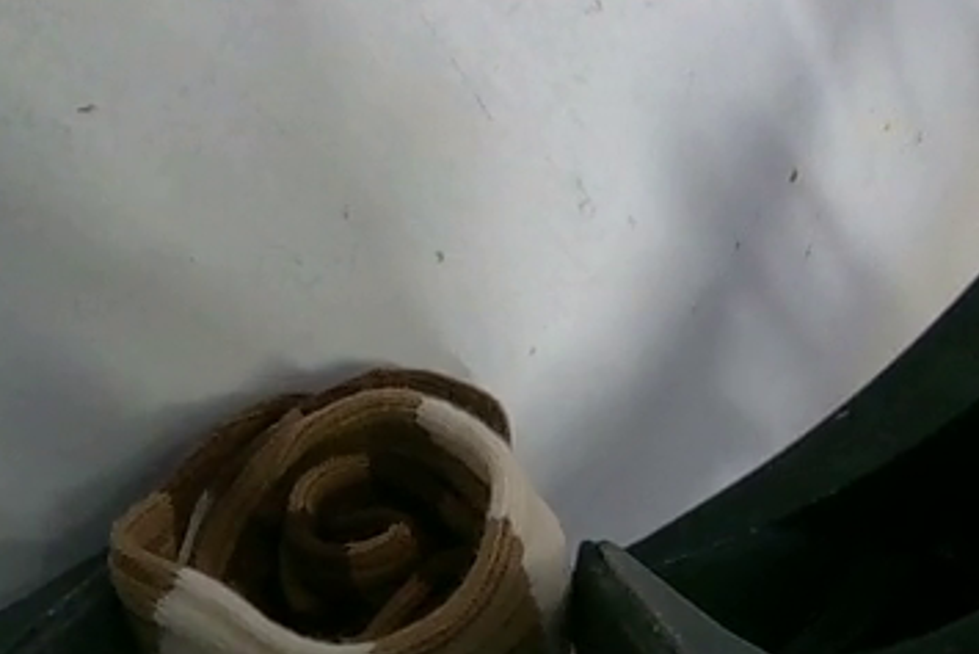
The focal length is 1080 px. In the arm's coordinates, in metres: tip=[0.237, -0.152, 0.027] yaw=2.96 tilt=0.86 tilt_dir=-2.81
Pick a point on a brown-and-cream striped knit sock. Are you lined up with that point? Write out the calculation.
Brown-and-cream striped knit sock: at (346, 575)
Where the gripper would land if lowered vertically: (364, 557)
Gap right in the image ≈ -0.005 m
Gap up in the image ≈ 0.000 m
Image right, in the arm's axes = (cos(yaw), sin(yaw)) = (cos(2.96), sin(2.96)) = (-0.984, 0.181)
Image up, in the arm's axes = (-sin(yaw), cos(yaw)) = (-0.181, -0.984)
Move = gap right * image right + gap up * image up = -0.005 * (-0.984, 0.181) + 0.000 * (-0.181, -0.984) = (0.005, -0.001) m
Target = tip + move = (0.237, -0.152) + (0.005, -0.001) = (0.242, -0.153) m
Length of the move = sqrt(0.005^2 + (-0.001)^2) = 0.005 m
Lined up (within 0.02 m)? 0.005 < 0.02, so yes
